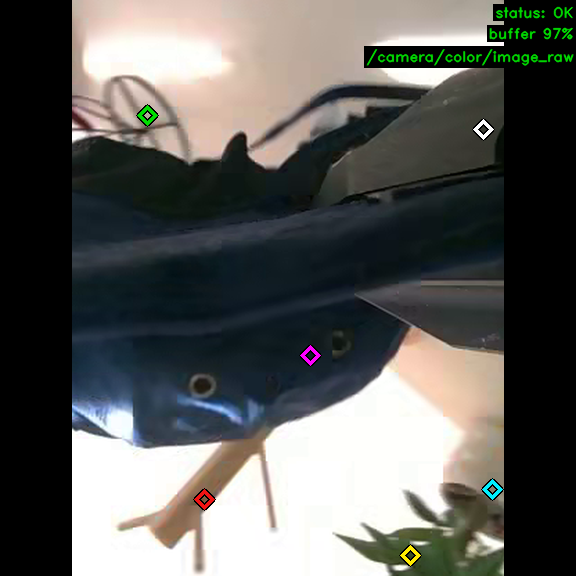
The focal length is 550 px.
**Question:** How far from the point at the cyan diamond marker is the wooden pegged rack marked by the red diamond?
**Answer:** 24.6 cm

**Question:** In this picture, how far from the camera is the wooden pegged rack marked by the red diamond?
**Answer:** 45.3 cm

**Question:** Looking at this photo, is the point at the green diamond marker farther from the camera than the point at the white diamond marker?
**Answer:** yes

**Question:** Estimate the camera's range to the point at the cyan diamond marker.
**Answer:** 46.8 cm

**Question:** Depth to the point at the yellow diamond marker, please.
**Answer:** 48.8 cm

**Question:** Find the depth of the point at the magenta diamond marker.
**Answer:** 12.4 cm

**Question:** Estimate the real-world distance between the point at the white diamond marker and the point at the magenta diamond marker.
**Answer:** 7.1 cm

